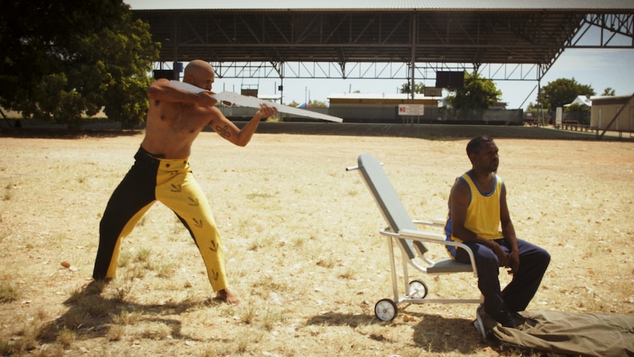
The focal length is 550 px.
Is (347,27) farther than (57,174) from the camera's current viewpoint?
Yes

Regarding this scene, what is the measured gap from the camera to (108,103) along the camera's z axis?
27.3 m

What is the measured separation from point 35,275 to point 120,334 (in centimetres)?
187

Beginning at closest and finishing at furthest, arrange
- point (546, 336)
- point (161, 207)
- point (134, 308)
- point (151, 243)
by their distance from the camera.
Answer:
point (546, 336)
point (134, 308)
point (151, 243)
point (161, 207)

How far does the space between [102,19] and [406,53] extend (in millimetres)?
23624

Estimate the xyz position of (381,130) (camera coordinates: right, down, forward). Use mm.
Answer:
(4323, -3212, 37156)

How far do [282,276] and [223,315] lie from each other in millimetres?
1238

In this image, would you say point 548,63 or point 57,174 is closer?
point 57,174

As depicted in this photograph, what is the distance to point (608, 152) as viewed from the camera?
22891 mm

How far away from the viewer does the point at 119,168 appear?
12883 mm

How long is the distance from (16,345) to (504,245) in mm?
3541

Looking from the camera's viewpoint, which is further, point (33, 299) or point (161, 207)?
point (161, 207)

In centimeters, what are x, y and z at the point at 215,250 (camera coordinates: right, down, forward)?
(-84, 59, 454)

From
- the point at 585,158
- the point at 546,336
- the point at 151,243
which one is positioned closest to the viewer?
the point at 546,336

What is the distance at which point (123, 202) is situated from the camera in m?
4.52

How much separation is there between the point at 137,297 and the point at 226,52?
41506 millimetres

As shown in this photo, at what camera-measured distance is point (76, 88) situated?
86.0ft

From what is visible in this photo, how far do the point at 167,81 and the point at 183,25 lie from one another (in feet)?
121

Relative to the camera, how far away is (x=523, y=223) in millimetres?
8367

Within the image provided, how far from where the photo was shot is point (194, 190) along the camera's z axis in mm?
4578

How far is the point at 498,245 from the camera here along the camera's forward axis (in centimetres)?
410

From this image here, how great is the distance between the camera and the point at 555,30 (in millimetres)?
36531

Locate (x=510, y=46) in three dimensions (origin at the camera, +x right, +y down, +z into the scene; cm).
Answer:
(1180, -802, 3369)
